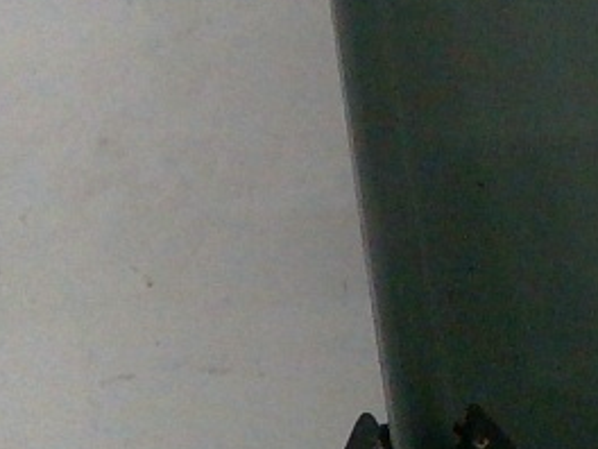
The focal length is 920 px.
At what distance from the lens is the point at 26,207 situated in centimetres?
18.7

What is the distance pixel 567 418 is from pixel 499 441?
0.87 inches

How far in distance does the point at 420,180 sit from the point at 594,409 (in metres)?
0.04

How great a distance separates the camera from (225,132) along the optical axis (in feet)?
0.65

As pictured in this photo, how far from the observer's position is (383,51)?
13.8cm

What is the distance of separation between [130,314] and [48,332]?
15 millimetres

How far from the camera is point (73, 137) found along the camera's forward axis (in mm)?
198

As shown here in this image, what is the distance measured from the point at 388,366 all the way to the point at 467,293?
14mm

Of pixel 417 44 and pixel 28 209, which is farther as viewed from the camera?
pixel 28 209

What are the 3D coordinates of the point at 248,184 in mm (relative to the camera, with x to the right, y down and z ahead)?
(-11, -8, 189)

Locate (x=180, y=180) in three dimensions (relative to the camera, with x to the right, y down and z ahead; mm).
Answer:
(-24, -9, 190)

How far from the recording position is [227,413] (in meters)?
0.16

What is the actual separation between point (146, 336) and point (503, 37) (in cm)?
8.3

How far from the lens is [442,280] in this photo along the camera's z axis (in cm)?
11.7

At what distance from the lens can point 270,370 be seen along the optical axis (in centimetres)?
16.4

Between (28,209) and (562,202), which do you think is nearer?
(562,202)

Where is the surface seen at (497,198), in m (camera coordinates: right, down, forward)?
(0.027, -0.004, 0.123)

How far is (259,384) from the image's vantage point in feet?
0.53

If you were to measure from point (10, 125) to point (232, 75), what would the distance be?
5.0 cm

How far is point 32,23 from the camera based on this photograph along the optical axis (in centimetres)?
22.2

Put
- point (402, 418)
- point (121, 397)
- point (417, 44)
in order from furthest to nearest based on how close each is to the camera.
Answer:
point (121, 397) → point (417, 44) → point (402, 418)

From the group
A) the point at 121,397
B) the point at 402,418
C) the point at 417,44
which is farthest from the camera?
the point at 121,397
